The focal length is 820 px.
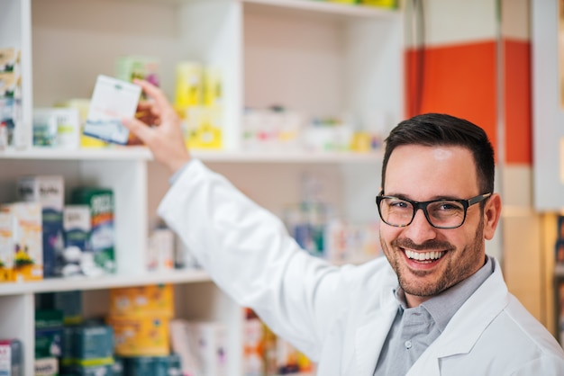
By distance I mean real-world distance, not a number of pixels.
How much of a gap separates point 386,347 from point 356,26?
2.28 metres

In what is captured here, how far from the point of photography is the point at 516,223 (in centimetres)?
361

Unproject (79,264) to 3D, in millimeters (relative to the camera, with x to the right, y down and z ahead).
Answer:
(-737, 281, 2975)

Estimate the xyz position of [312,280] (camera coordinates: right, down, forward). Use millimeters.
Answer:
(91, 277, 2449)

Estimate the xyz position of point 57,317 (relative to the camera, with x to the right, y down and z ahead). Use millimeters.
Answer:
(-811, 470, 2943)

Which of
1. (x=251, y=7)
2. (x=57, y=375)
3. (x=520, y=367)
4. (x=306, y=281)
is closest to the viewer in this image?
(x=520, y=367)

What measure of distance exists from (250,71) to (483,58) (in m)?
1.06

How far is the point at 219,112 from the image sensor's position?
3303 mm

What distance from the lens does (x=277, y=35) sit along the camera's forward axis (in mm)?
3879

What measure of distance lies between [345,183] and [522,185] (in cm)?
88

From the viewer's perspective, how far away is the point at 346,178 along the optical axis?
408cm

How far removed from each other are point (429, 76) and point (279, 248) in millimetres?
1571

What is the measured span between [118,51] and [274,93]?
82cm

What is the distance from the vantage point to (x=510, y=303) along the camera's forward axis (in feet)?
6.45

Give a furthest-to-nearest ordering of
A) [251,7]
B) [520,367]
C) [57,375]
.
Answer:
[251,7] > [57,375] > [520,367]

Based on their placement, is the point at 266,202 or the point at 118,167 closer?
the point at 118,167

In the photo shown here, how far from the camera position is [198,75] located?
330cm

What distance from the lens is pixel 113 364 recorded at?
9.87 feet

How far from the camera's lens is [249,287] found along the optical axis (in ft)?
8.41

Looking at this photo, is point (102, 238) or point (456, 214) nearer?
point (456, 214)

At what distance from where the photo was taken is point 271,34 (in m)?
3.86

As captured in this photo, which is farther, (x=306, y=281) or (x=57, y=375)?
(x=57, y=375)

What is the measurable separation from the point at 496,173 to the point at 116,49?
171 centimetres
